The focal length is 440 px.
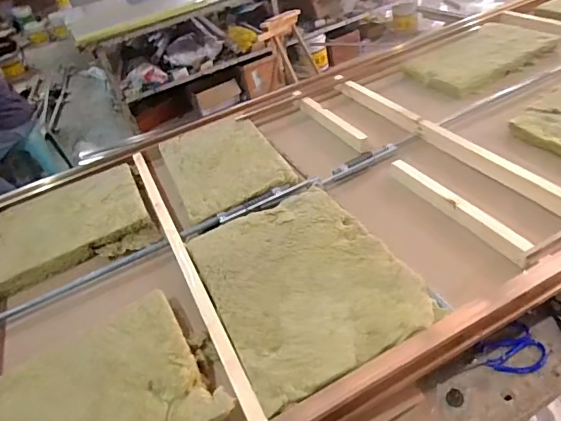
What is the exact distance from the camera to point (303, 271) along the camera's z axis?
0.834 m

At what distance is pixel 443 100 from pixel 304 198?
2.104ft

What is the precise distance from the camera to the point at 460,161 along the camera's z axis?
3.560 feet

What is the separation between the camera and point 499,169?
102.4 cm

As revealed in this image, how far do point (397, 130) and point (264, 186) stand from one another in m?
0.468

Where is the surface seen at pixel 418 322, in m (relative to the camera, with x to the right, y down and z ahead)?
(0.215, 0.174, 0.685)

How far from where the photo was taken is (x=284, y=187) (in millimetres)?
1085

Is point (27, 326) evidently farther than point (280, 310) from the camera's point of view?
Yes

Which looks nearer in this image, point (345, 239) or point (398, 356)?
point (398, 356)

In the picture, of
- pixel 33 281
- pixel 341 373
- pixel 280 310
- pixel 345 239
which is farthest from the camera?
pixel 33 281

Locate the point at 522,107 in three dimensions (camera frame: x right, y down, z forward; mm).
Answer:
(651, -277, 1179)

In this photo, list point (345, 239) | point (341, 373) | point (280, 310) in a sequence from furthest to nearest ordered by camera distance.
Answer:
point (345, 239) → point (280, 310) → point (341, 373)

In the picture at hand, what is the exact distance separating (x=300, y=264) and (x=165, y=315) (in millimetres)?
267

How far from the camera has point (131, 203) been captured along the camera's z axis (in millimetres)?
1144

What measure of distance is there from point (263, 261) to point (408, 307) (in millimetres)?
297

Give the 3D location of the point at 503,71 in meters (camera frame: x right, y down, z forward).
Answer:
(0.692, -0.429, 1.358)

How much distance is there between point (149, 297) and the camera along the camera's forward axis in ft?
2.792

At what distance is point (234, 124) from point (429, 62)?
70.3 cm

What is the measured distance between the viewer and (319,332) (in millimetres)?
708

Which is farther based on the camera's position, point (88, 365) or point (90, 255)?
point (90, 255)

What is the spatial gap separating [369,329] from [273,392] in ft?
0.577

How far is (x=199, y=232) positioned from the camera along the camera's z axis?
3.344ft

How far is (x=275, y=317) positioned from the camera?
2.488 ft
